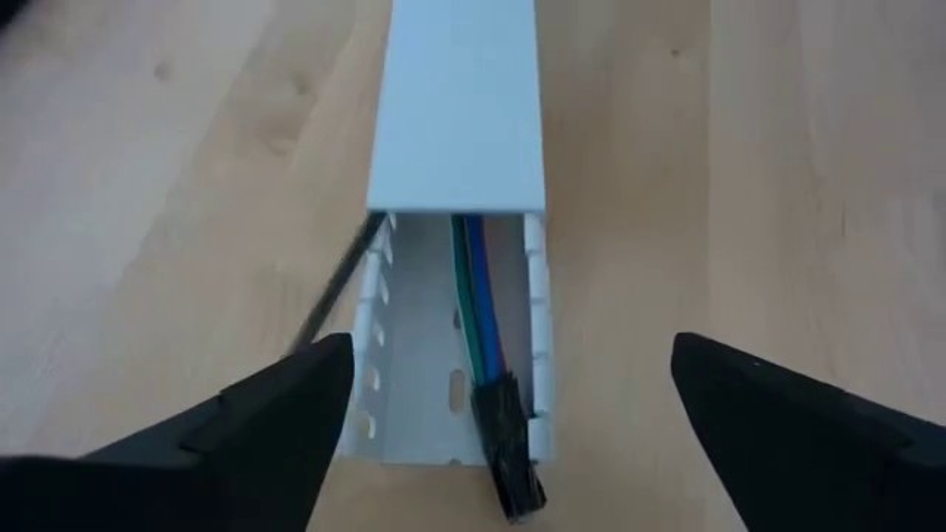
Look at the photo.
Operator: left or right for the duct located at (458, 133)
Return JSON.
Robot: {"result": "left"}
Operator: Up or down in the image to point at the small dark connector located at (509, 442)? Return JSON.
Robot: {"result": "down"}
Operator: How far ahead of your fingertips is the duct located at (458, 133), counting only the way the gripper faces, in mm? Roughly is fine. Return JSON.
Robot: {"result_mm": 54}
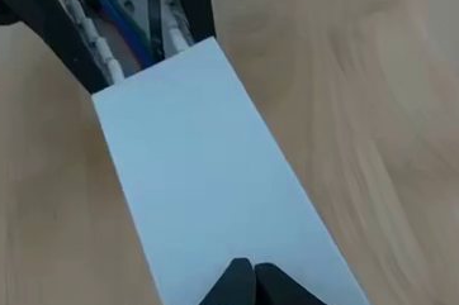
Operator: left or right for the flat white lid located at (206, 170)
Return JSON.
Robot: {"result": "left"}
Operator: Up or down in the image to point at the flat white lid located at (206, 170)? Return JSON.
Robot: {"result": "up"}
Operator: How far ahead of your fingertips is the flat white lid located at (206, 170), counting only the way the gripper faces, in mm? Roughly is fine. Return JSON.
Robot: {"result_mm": 19}
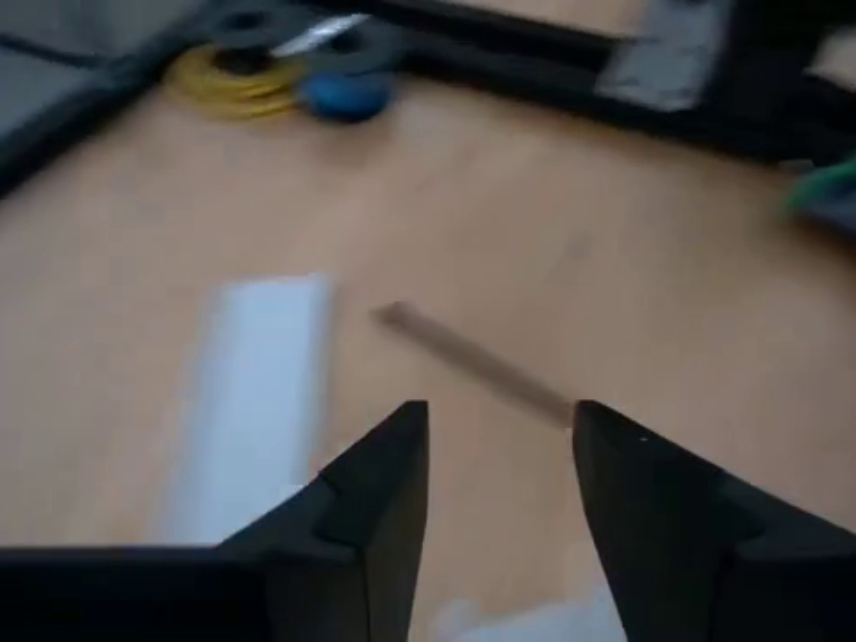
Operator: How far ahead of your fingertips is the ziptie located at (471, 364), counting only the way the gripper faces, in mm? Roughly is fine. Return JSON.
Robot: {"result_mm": 135}
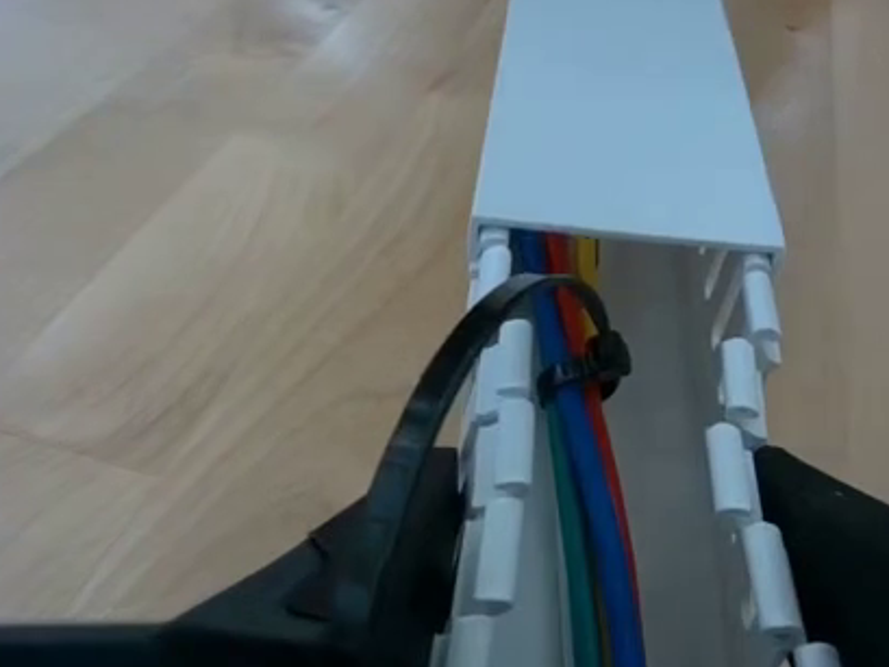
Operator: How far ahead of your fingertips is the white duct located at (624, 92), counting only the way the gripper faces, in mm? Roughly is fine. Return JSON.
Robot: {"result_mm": 51}
